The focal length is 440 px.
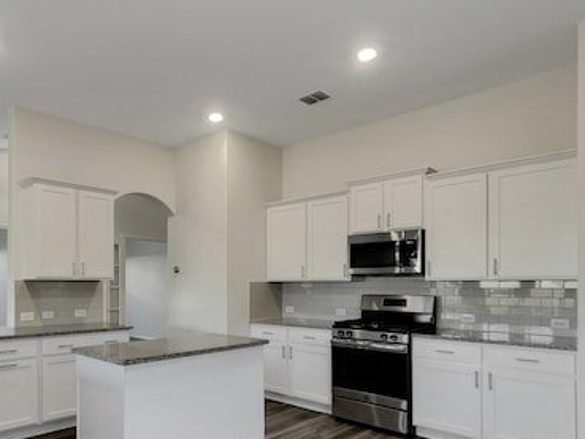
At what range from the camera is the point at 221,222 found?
198 inches

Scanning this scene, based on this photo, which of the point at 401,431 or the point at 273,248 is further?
the point at 273,248

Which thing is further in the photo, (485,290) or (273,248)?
(273,248)

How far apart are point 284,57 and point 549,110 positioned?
7.57 ft

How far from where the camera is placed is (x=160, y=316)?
8.26m

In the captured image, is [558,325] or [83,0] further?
[558,325]

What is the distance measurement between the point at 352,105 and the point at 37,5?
2.94 m

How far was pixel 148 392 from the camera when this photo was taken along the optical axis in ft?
7.94

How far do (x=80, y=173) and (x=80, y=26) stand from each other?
202 cm

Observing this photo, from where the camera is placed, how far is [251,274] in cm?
522

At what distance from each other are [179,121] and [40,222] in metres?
1.81

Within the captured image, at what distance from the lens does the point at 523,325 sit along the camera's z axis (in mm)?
4027

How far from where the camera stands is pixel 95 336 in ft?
12.5

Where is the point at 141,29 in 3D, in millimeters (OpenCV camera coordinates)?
(-1056, -1292, 3023)

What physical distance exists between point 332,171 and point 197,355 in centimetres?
331

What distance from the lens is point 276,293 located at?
18.5 feet

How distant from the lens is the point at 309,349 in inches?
182

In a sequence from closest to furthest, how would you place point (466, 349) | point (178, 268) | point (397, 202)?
1. point (466, 349)
2. point (397, 202)
3. point (178, 268)

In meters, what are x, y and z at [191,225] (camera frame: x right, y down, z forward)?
(-1.29, 0.10, 5.34)

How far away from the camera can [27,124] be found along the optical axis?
415 cm

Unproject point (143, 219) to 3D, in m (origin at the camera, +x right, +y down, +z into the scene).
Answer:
(-2.81, 0.02, 7.85)

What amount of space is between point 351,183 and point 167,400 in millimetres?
3089

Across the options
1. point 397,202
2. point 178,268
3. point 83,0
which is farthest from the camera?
point 178,268
